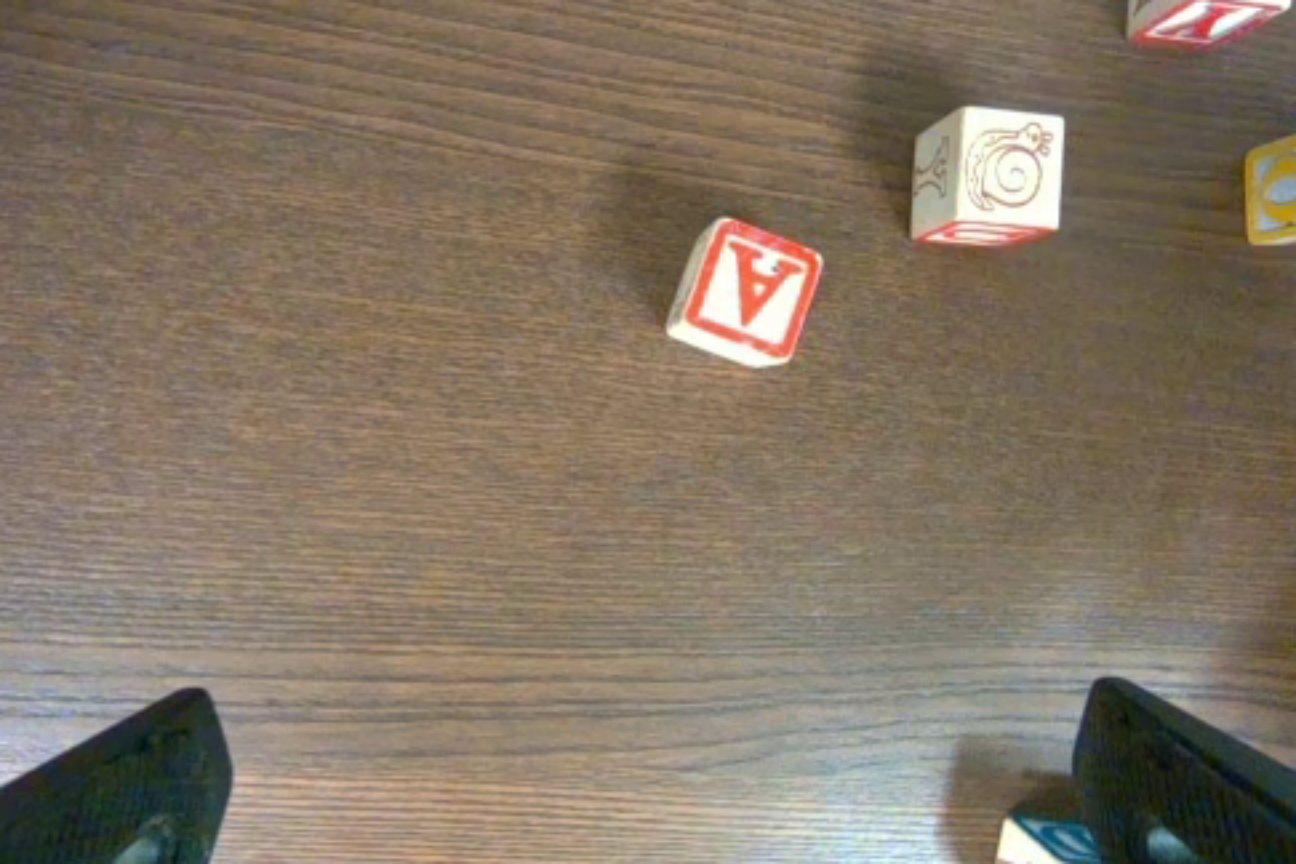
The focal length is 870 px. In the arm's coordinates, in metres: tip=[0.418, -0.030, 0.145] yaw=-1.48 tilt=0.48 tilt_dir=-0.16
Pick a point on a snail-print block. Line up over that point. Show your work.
Snail-print block: pixel (990, 156)
Spot straight below the gripper: (583, 547)
Error right in the image ~ 0.106 m
Error up in the image ~ 0.109 m
Image right, in the arm's axes = (cos(yaw), sin(yaw)) = (cos(-1.48), sin(-1.48)) = (0.091, -0.996)
Image up, in the arm's axes = (-sin(yaw), cos(yaw)) = (0.996, 0.091)
Move = error right * image right + error up * image up = 0.106 * (0.091, -0.996) + 0.109 * (0.996, 0.091) = (0.118, -0.096) m
Goal = tip + move = (0.418, -0.030) + (0.118, -0.096) = (0.536, -0.126) m
Length of the move = sqrt(0.118**2 + (-0.096)**2) = 0.152 m
Lined up before moving (within 0.02 m)? 0.152 >= 0.02, so no
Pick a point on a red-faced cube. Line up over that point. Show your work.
Red-faced cube: pixel (753, 273)
Spot straight below the gripper: (583, 547)
Error right in the image ~ 0.041 m
Error up in the image ~ 0.075 m
Image right, in the arm's axes = (cos(yaw), sin(yaw)) = (cos(-1.48), sin(-1.48)) = (0.091, -0.996)
Image up, in the arm's axes = (-sin(yaw), cos(yaw)) = (0.996, 0.091)
Move = error right * image right + error up * image up = 0.041 * (0.091, -0.996) + 0.075 * (0.996, 0.091) = (0.078, -0.034) m
Goal = tip + move = (0.418, -0.030) + (0.078, -0.034) = (0.496, -0.064) m
Length of the move = sqrt(0.078**2 + (-0.034)**2) = 0.085 m
Lined up before moving (within 0.02 m)? 0.085 >= 0.02, so no
